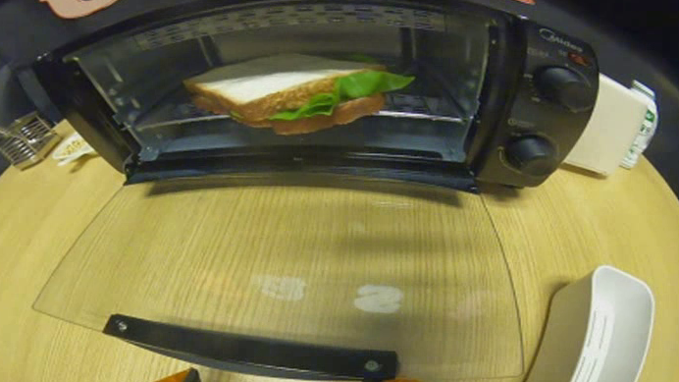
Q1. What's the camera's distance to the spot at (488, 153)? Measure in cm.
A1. around 20.6cm

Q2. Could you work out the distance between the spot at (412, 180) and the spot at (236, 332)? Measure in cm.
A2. around 16.2cm

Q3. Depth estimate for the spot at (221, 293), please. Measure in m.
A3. around 0.183m

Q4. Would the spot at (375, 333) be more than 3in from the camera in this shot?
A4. yep

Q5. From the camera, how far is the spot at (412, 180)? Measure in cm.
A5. around 22.2cm

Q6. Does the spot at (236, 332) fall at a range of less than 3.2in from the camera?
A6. nope

